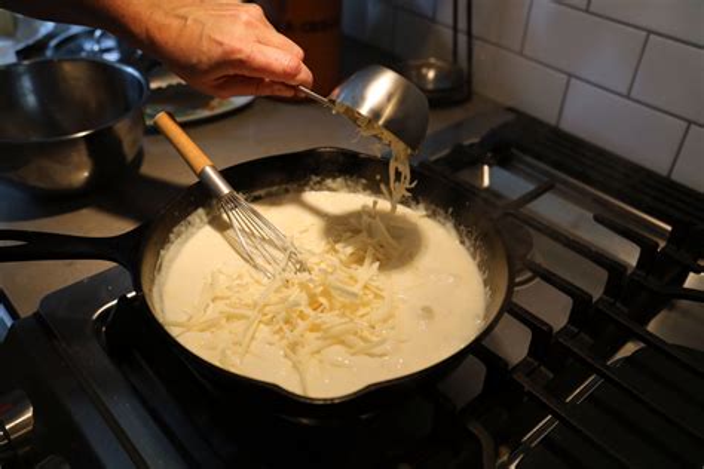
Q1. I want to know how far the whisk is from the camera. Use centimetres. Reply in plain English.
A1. From the viewpoint of this photo, the whisk is 75.4 cm away.

